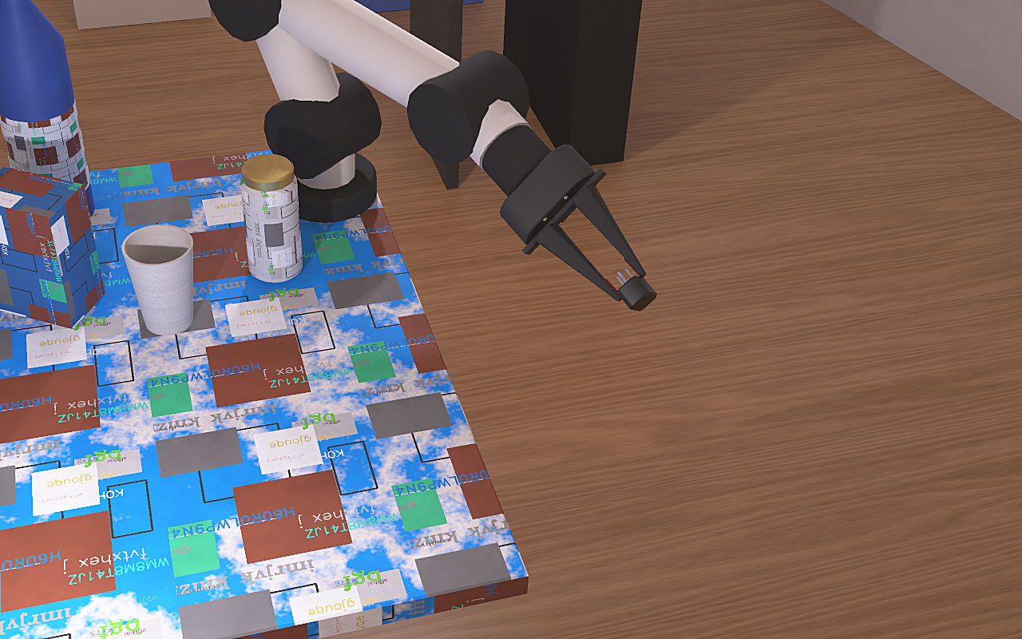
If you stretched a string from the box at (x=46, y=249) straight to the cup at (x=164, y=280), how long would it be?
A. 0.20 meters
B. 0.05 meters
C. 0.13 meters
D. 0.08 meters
C. 0.13 meters

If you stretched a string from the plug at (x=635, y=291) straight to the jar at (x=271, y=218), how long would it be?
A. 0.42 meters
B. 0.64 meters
A. 0.42 meters

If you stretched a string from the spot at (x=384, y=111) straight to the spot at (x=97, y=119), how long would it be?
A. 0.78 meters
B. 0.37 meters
A. 0.78 meters

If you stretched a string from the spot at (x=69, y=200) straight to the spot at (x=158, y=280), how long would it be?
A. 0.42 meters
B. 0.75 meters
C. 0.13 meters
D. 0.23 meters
C. 0.13 meters

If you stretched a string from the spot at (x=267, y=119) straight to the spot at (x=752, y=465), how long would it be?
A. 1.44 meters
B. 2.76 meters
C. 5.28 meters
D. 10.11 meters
A. 1.44 meters

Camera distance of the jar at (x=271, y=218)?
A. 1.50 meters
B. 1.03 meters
A. 1.50 meters

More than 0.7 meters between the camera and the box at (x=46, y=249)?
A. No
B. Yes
B. Yes

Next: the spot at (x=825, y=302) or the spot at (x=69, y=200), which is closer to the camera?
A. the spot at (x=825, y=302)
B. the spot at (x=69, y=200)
B. the spot at (x=69, y=200)

